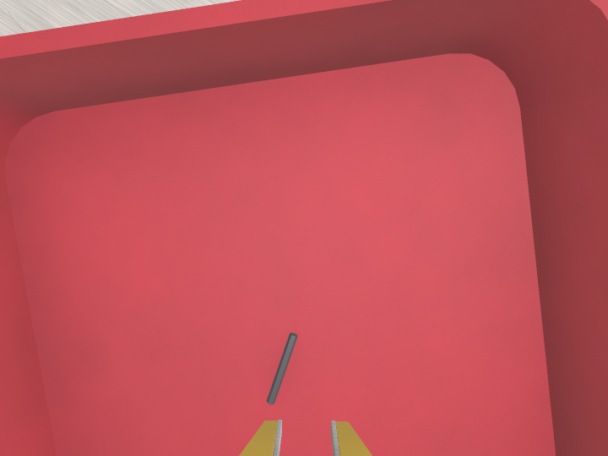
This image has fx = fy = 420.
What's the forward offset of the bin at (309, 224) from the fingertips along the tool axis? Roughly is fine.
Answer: 0.04 m
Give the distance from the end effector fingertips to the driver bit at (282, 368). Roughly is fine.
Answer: 0.04 m
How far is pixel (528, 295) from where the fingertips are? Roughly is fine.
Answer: 0.11 m
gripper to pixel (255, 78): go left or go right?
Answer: Left
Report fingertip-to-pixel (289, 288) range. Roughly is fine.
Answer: 0.06 m
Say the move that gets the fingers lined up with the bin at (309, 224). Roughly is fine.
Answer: Right: 0.00 m; up: 0.07 m
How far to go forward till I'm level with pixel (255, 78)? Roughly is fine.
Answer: 0.03 m
